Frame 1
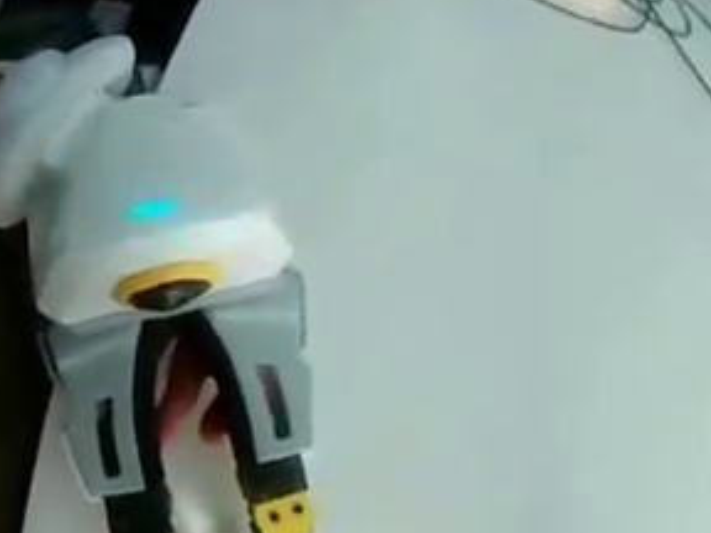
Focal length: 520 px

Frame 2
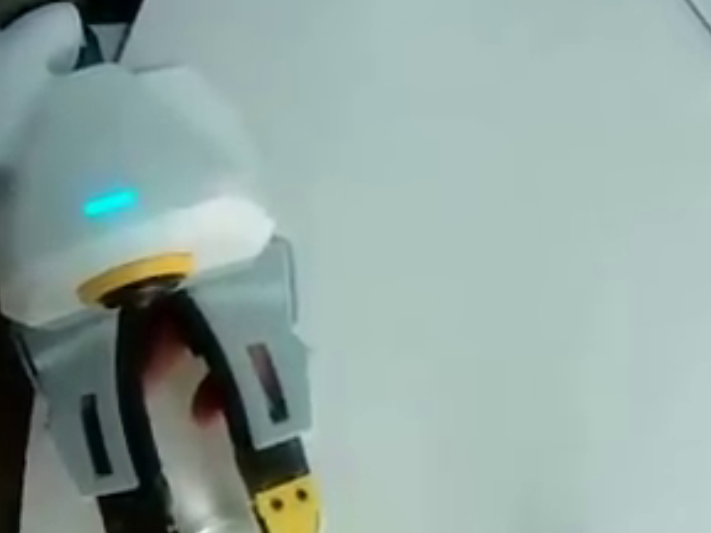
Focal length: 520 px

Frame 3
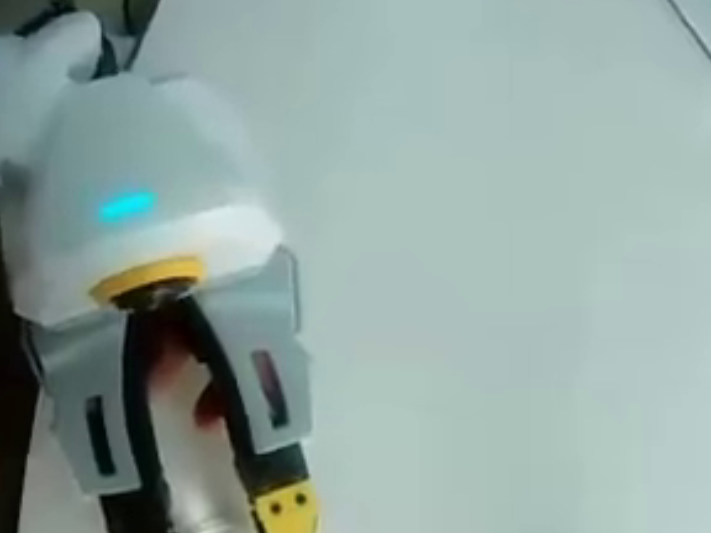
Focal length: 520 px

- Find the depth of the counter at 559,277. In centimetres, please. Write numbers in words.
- thirty centimetres
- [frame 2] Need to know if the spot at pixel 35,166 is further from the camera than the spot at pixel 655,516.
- no
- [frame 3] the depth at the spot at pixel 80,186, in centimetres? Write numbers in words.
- nine centimetres
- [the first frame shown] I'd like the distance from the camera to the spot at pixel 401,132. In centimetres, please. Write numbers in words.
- thirty-two centimetres
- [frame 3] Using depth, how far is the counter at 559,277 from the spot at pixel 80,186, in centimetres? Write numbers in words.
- twenty-seven centimetres
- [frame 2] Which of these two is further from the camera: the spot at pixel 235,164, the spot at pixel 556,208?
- the spot at pixel 556,208
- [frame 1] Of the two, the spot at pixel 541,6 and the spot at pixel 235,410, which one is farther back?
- the spot at pixel 541,6
